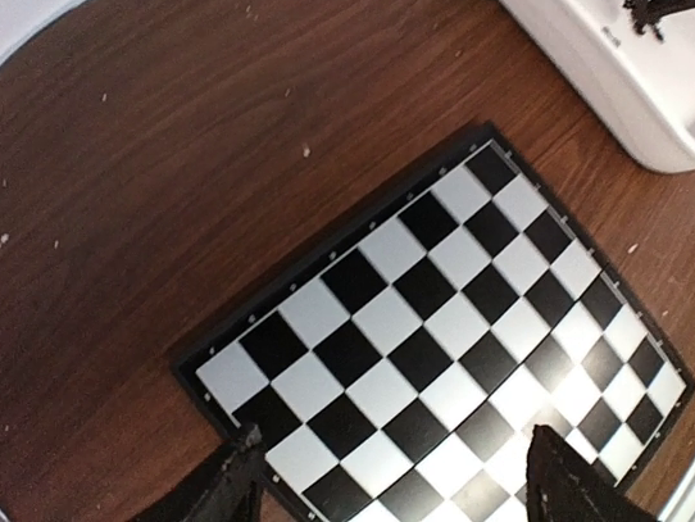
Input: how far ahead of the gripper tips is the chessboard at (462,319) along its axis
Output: Estimated 6.1 inches.
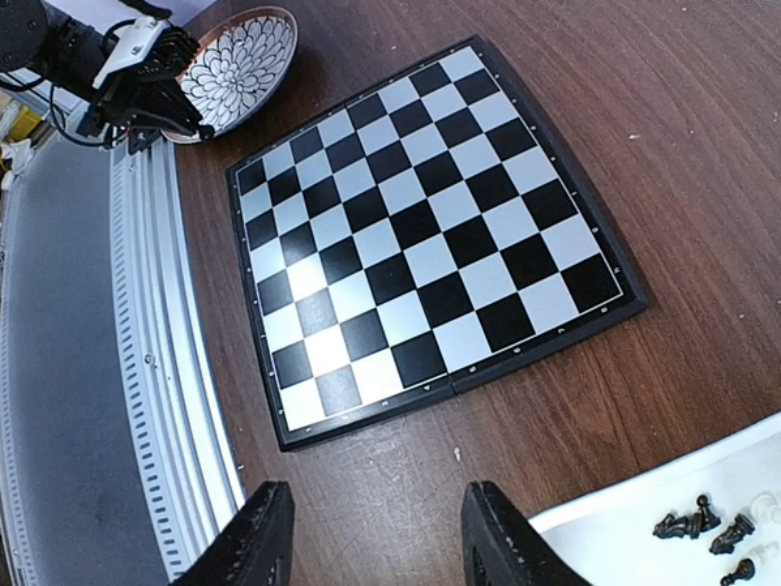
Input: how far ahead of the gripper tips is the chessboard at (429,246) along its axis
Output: Estimated 9.2 inches.
